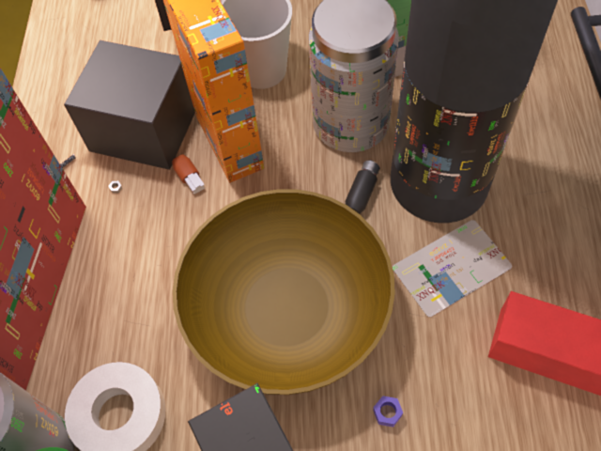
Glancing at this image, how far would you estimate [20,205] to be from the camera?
0.519 metres

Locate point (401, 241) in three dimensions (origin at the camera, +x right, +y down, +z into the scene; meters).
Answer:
(0.086, 0.014, 0.606)

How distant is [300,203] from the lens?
0.586 m

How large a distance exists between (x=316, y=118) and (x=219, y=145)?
0.314 ft

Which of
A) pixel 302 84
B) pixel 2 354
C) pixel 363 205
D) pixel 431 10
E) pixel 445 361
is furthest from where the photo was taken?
pixel 302 84

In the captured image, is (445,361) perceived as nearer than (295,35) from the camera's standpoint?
Yes

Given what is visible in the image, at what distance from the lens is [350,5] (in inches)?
21.89

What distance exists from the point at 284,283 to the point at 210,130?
0.145m

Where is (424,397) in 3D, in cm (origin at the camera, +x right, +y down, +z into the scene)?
(9.5, 13.2, 54.1)

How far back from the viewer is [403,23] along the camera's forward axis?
24.84 inches

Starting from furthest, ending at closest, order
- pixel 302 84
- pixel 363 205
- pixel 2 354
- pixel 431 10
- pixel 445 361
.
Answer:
pixel 302 84 > pixel 363 205 > pixel 445 361 > pixel 2 354 > pixel 431 10

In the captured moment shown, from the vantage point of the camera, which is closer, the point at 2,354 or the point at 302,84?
the point at 2,354

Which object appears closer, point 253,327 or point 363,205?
point 253,327

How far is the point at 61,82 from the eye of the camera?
2.325ft

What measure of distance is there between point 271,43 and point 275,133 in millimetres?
84

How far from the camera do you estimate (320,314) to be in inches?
22.58

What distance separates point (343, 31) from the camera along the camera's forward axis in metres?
0.543

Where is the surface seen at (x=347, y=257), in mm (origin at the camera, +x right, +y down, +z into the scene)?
(39, 27, 583)

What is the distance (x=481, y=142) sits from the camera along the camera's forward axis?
0.509 metres

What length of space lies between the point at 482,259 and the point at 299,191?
0.539 feet

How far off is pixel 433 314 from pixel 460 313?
22 mm

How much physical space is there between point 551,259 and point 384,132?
18.2 cm

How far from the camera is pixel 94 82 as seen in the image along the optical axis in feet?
2.012
